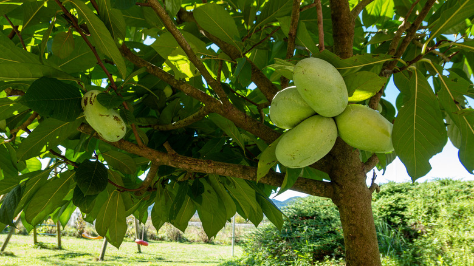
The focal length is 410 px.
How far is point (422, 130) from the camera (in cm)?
66.6
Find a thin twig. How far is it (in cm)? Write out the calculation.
Location: (183, 121)
Edges: (143, 127), (208, 112)
Size in the image = √((208 − 143)² + (127 − 112)²) = 67 px
Physical size ≈ 15.2 cm
Distance from the camera = focal length × physical size / size in the image = 410 × 15.2 / 67 = 93.0 cm
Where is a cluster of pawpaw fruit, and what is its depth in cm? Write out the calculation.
Location: (322, 117)
Edges: (273, 100), (391, 139)
Size in the image = √((391 − 273)² + (139 − 100)²) = 124 px
Physical size ≈ 18.1 cm
Distance from the camera = focal length × physical size / size in the image = 410 × 18.1 / 124 = 59.8 cm
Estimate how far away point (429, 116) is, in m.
0.666
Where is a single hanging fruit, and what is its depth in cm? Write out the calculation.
Location: (103, 118)
Edges: (84, 94), (120, 139)
Size in the image = √((120 − 84)² + (139 − 94)²) = 58 px
Physical size ≈ 10.1 cm
Distance from the camera = focal length × physical size / size in the image = 410 × 10.1 / 58 = 71.4 cm
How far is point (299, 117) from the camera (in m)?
0.606
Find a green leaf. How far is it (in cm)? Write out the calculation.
Location: (419, 128)
Edges: (414, 180), (421, 73)
Size in the image = √((421 − 414)² + (180 − 73)²) = 107 px
Physical size ≈ 17.5 cm
Distance from the camera = focal length × physical size / size in the image = 410 × 17.5 / 107 = 67.1 cm
